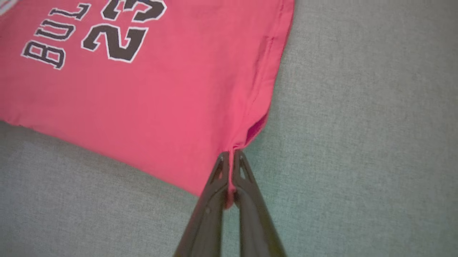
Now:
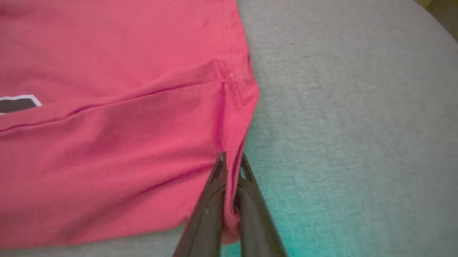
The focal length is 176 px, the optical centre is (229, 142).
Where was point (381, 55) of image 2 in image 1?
[399, 35]
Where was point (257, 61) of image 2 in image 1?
[301, 15]
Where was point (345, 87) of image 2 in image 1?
[356, 47]
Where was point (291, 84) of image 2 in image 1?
[318, 34]
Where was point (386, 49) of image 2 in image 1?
[407, 32]
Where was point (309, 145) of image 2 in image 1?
[313, 71]
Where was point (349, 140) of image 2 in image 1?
[341, 77]
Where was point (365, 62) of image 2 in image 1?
[382, 35]
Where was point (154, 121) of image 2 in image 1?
[227, 32]
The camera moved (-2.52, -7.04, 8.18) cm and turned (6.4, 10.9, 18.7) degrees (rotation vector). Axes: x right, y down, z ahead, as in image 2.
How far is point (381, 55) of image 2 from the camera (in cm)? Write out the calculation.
Match in image 1: (399, 35)
Lens distortion: too large to triangulate
Depth by eye ~ 14.7 cm
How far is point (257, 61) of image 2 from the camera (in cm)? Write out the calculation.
Match in image 1: (301, 15)
Lens distortion: small
With the camera's turn undone = (301, 15) rotated by (-6.4, -10.9, -18.7) degrees = (225, 37)
Disparity in x = 225 - 257 = -32 px
Pixels from centre = 225 - 229 = -4 px
Depth = (focal length * move right - pixels from centre * move ahead) / disparity = (176 * (-2.52) - (-4) * 8.18) / (-32) = (-443.52 - (-32.72)) / (-32) = -410.8 / (-32) = 12.8 cm
